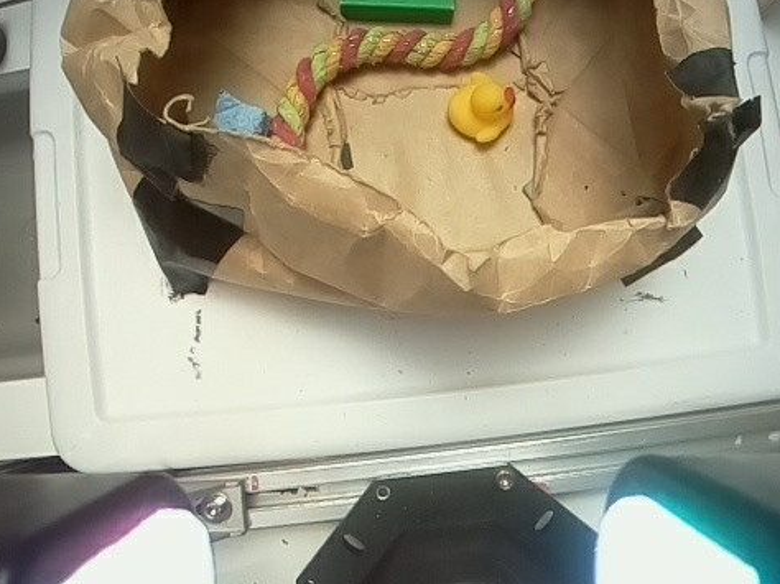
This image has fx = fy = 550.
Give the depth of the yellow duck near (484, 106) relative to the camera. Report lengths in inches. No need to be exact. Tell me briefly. 11 inches or so.
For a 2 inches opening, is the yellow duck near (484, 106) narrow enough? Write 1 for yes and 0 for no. 1
